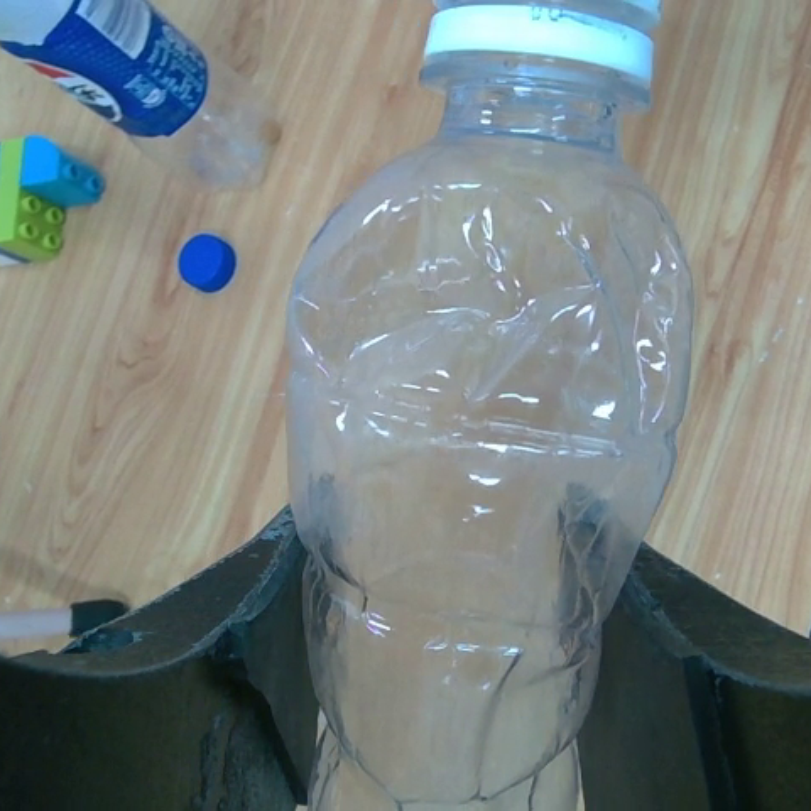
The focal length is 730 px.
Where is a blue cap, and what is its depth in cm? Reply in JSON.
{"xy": [206, 254], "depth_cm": 38.9}
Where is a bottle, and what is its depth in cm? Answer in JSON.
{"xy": [490, 299], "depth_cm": 8.9}
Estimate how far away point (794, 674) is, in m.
0.061
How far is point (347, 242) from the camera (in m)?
0.095
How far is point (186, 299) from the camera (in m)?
0.405
